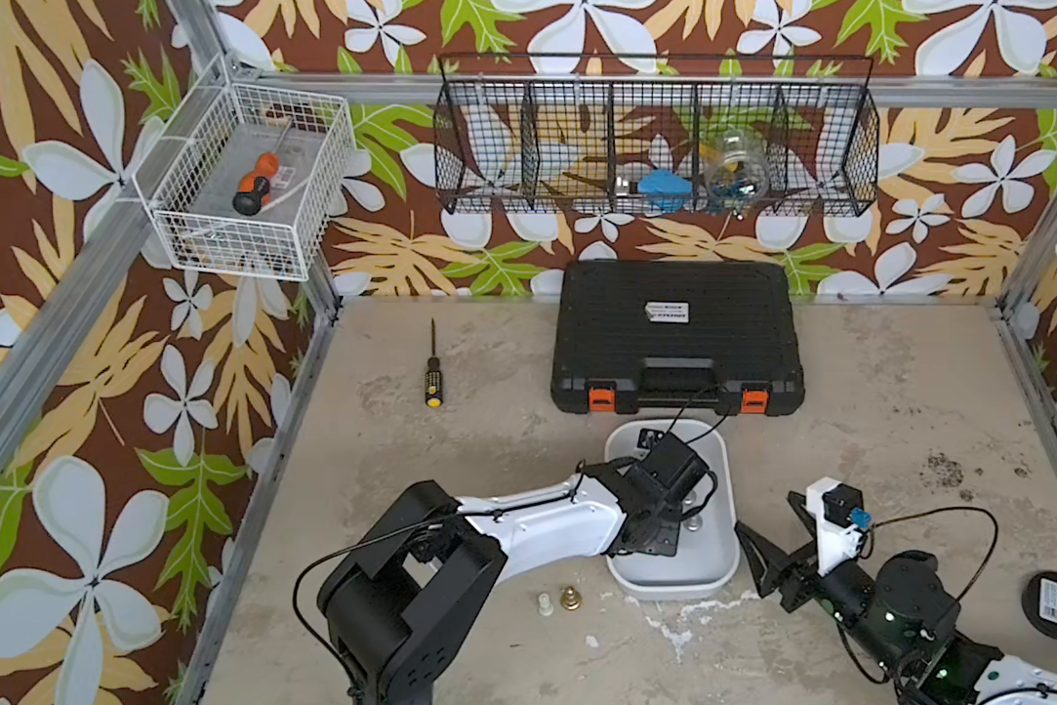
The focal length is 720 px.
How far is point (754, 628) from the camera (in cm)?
88.5
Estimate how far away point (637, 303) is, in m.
1.13
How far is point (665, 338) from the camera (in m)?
1.10
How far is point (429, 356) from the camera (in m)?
1.14
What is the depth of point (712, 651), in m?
0.86
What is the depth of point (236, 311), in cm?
99.9
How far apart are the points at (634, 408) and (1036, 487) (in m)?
0.59
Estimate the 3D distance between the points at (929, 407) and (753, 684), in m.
0.51
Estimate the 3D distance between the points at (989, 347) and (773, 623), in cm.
62.9
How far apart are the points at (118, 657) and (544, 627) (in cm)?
45.3
